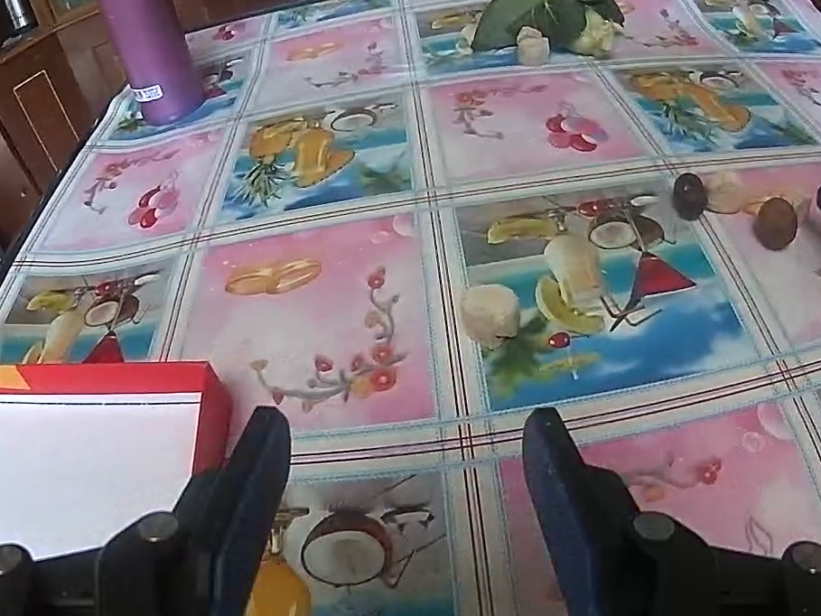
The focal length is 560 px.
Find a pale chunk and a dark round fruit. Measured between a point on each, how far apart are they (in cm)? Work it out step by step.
Pale chunk: pixel (490, 312), depth ≈ 23.3 cm
Dark round fruit: pixel (689, 194), depth ≈ 26.4 cm
Difference in the image plane ≈ 12.7 cm
Depth difference = 26.4 - 23.3 = 3.1 cm
Straight-line distance = sqrt(difference in the image plane^2 + depth difference^2) = sqrt(12.7^2 + 3.1^2) = 13.1 cm
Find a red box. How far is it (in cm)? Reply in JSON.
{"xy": [44, 379], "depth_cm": 22.4}
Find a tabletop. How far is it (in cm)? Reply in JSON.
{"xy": [347, 244], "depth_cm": 29.6}
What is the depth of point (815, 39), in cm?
41.9
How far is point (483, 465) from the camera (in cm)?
20.0
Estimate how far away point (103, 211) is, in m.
0.367
